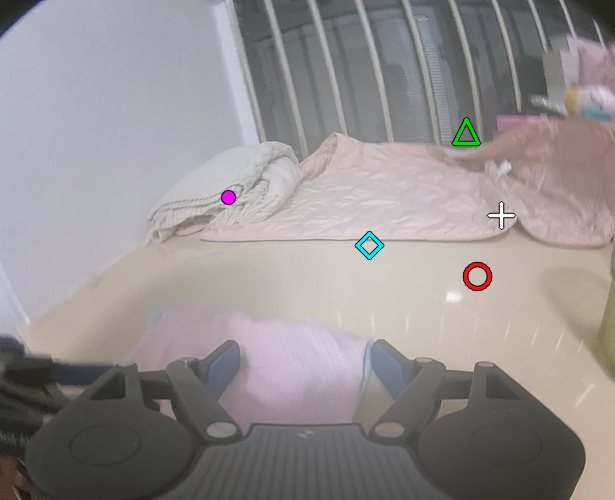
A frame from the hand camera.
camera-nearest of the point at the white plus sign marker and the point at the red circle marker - the point at the red circle marker
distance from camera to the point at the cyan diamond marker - 309 millimeters
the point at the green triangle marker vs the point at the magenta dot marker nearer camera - the point at the magenta dot marker
